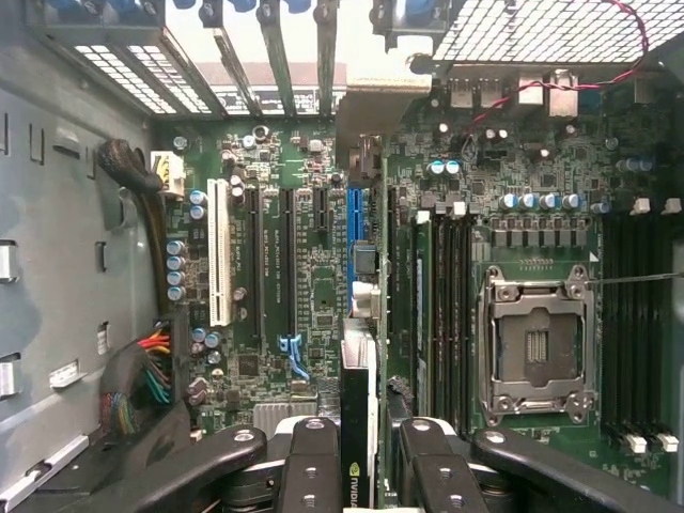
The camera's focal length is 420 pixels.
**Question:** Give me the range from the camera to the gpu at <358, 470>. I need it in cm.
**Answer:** roughly 11.5 centimeters

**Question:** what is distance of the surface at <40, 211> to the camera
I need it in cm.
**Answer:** roughly 15.5 centimeters

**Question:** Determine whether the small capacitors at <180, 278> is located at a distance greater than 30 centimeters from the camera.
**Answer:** no

